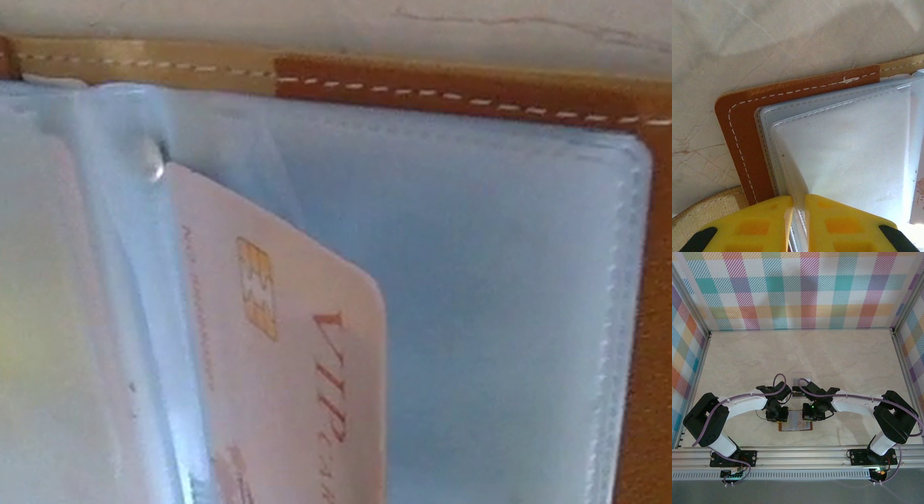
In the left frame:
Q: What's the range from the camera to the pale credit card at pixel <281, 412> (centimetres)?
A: 10 centimetres.
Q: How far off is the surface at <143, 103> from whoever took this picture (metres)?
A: 0.11 metres.
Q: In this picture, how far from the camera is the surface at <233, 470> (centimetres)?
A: 12 centimetres.
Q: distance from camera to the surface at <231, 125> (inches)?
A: 4 inches.
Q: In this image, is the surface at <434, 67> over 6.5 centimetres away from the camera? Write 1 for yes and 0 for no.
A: 1
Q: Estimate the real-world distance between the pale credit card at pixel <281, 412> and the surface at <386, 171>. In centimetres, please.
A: 3 centimetres.
